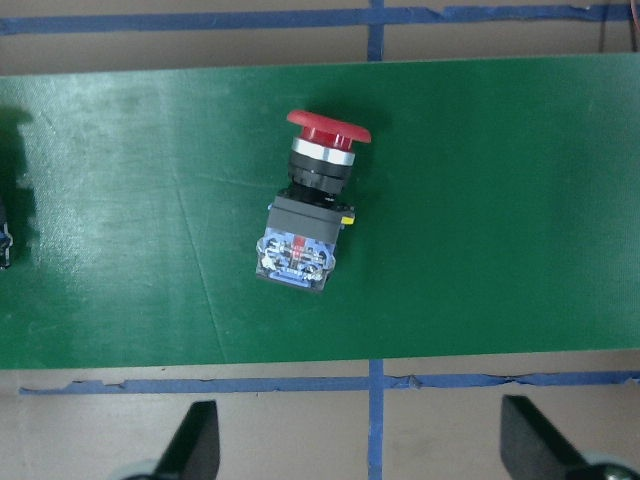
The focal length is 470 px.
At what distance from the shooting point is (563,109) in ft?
0.755

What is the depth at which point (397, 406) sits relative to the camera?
329 mm

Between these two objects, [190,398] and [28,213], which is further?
[190,398]

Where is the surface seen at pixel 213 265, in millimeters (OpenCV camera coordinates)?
(-56, 13, 239)

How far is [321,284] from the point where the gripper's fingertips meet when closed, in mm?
73

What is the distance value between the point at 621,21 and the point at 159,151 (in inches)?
11.39

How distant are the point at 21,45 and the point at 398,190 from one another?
256mm

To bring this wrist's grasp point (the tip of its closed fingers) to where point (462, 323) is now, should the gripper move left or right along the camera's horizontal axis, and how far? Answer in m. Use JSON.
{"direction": "right", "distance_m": 0.061}

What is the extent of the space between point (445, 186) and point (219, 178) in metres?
0.114

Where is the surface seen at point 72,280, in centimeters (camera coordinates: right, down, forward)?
(-12.8, 2.1, 23.9)

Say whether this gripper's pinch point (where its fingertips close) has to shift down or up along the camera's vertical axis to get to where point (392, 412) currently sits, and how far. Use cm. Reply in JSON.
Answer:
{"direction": "down", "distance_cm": 6.4}

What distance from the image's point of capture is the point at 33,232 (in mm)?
236

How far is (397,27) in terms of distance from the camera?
11.40 inches

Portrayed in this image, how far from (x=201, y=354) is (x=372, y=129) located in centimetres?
14.5

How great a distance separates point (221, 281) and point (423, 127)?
128 mm

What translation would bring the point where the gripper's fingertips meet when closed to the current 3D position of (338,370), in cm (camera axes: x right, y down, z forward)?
(0.0, 3.4, 16.5)

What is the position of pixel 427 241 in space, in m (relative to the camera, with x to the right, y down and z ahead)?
(0.054, 0.001, 0.237)

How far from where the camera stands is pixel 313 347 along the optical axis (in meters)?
0.242

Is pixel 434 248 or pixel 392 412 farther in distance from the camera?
pixel 392 412

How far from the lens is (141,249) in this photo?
23.8cm

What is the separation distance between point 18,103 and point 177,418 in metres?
0.224

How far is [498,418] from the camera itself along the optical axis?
1.083ft

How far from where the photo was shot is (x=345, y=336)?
24.2cm

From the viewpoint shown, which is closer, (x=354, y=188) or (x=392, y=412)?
(x=354, y=188)

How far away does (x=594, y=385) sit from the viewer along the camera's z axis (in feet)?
1.071
